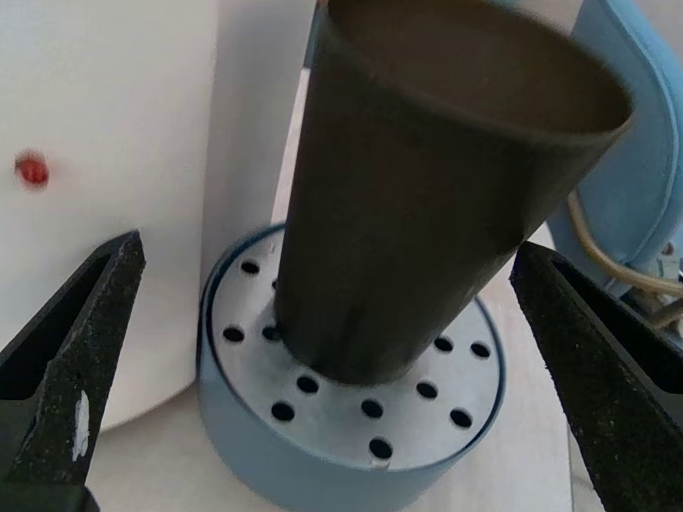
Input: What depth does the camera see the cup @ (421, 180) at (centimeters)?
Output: 10.9 cm.
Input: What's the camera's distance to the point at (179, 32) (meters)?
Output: 0.103 m.
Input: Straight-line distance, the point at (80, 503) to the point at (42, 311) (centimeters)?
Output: 4.6 cm.
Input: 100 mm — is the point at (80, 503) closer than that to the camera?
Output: Yep.
